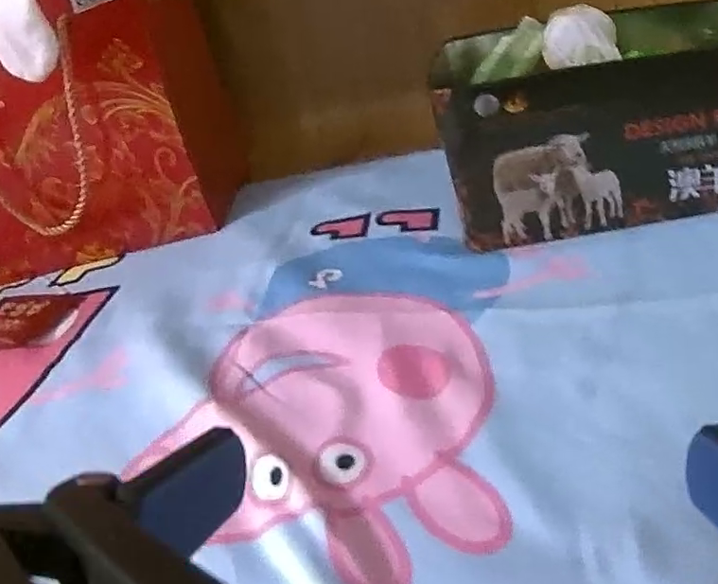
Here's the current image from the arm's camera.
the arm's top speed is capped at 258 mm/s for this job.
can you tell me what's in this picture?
a gripper is reaching over a light blue cloth with a pink cartoon pig on it, with a red patterned bag and a dark box showing sheep behind it.
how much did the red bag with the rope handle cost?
i can't tell its price from a photo.
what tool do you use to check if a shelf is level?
a spirit level
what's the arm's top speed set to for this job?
it's capped at 258 mm/s.
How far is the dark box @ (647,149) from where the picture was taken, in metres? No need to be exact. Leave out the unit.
0.30
